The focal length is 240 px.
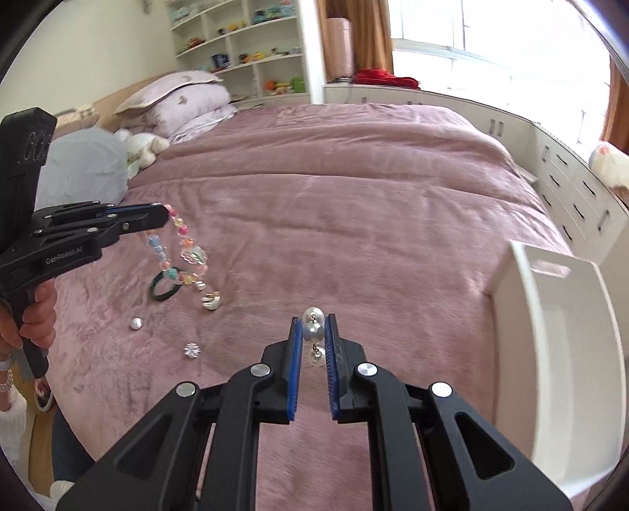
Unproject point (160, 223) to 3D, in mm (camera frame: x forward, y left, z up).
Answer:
(158, 119, 30)

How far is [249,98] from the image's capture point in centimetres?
147.7

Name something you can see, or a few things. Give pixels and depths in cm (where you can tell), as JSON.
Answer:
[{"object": "colourful beaded bracelet", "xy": [185, 252]}, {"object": "pearl drop earring", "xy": [313, 333], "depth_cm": 12.3}, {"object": "dark hair tie", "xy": [163, 289]}, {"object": "pink bedspread", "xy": [354, 220], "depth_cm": 41.9}, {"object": "white storage box", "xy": [558, 338]}]

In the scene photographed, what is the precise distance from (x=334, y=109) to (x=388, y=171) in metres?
0.813

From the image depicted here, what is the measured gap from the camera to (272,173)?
1.966ft

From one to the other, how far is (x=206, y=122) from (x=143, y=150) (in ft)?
1.530

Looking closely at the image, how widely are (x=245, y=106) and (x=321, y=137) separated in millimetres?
1214

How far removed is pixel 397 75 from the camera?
169.6cm

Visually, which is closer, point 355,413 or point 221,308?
point 355,413

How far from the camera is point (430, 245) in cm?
35.3

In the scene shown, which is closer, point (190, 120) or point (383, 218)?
point (383, 218)

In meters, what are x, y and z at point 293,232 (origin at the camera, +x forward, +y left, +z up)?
(0.418, 0.037, 0.052)

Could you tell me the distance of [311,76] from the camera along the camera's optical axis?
126.3 centimetres

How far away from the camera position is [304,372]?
24.6 centimetres

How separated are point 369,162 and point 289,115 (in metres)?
0.804

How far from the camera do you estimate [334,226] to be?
41.4cm

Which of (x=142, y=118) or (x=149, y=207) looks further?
(x=142, y=118)

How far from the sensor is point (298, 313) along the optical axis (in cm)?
30.0
